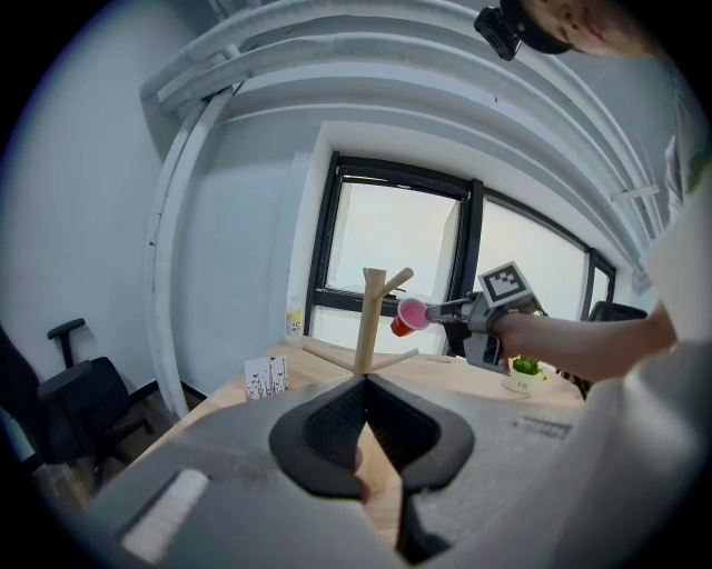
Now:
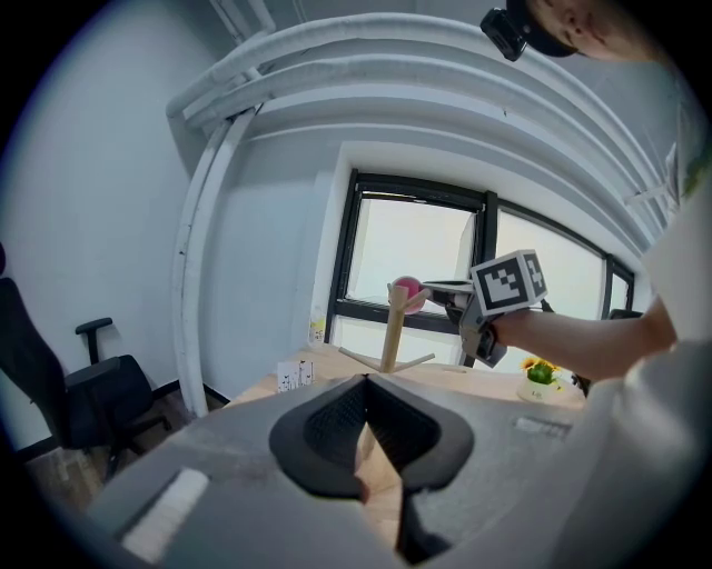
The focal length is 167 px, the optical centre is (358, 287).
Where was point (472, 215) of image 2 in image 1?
[456, 202]
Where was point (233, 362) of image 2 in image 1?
[210, 359]
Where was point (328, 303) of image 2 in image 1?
[307, 294]
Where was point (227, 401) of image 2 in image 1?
[205, 398]
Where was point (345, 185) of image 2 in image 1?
[325, 168]
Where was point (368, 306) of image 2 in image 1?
[349, 295]
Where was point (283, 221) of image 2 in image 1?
[257, 206]
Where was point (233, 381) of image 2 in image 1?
[210, 377]
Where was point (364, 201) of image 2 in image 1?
[345, 185]
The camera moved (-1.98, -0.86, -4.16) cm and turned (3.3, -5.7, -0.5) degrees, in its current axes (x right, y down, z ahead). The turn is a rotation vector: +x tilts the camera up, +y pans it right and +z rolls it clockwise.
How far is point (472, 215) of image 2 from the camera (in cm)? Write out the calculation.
Same point in image 1: (456, 202)
Lens distortion: too large to triangulate
Depth ≈ 93.2 cm
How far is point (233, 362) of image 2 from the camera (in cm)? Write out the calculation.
Same point in image 1: (210, 359)
Lens distortion: too large to triangulate
Depth ≈ 87.3 cm
